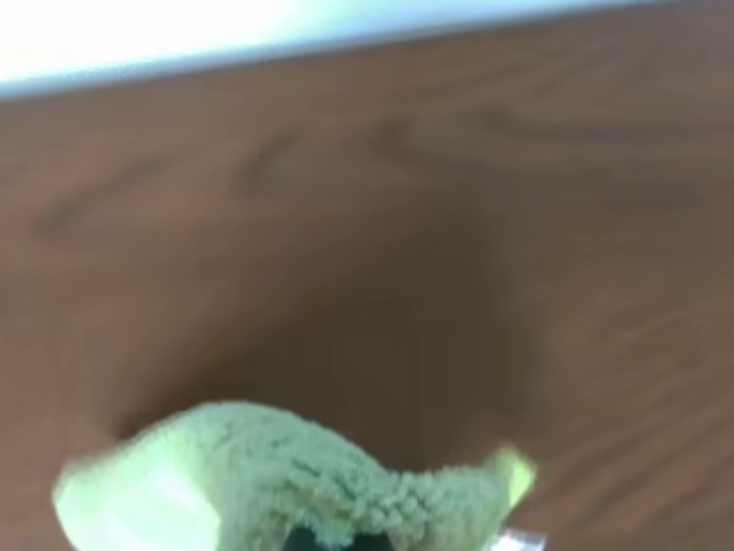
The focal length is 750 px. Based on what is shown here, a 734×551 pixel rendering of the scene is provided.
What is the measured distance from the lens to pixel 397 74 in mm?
524

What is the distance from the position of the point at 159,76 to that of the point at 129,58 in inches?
1.03

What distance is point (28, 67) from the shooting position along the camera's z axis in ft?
1.651

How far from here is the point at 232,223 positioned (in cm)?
47.9

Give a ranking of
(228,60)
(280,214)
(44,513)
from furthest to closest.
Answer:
1. (228,60)
2. (280,214)
3. (44,513)

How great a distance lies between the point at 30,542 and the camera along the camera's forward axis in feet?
1.329

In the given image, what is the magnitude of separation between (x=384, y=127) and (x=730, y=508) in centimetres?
31.7

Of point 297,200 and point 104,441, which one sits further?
point 297,200

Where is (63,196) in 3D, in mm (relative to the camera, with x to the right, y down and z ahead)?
(-199, -52, 477)

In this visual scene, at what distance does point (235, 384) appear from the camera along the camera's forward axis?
0.443 metres

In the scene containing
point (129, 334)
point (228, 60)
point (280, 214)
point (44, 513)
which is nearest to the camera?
point (44, 513)

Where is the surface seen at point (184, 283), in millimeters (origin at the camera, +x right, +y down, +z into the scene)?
(-115, 5, 463)

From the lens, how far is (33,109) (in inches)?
19.59

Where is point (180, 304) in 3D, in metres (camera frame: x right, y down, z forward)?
(-0.117, 0.018, 0.458)

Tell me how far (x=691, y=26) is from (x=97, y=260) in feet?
1.460

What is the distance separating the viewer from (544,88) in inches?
20.75

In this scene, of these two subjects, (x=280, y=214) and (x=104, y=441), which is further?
(x=280, y=214)

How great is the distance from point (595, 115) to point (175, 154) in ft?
0.937

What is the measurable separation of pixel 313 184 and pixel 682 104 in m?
0.262

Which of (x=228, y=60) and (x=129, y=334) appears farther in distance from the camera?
(x=228, y=60)

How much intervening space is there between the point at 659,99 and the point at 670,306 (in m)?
0.150

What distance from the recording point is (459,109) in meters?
0.517

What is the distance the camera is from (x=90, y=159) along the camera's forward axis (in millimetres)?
488
